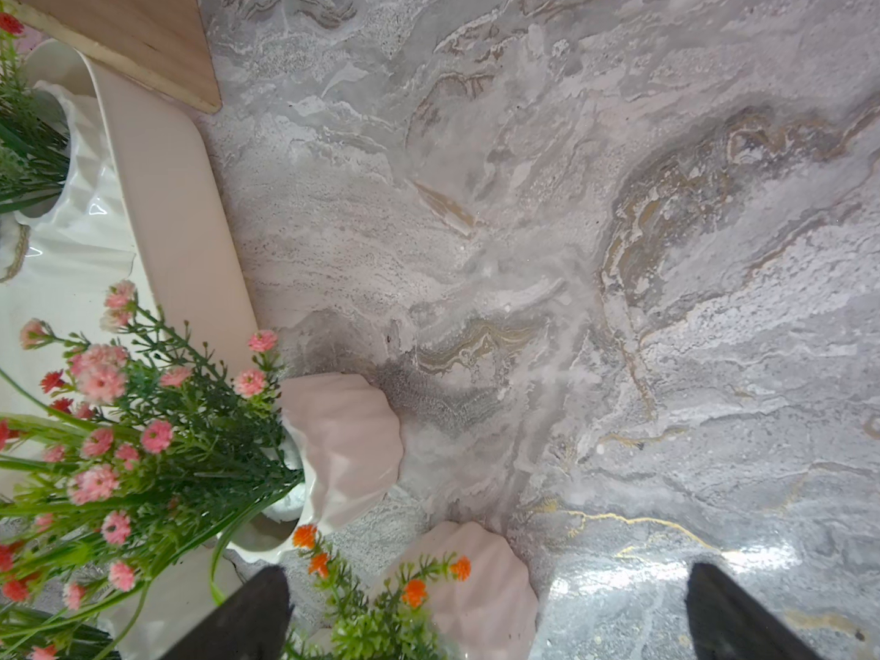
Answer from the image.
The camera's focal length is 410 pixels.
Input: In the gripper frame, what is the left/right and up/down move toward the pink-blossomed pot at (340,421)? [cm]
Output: left: 7.9, down: 4.3
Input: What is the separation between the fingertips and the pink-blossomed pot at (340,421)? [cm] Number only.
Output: 15.2
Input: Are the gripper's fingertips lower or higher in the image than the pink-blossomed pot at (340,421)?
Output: lower
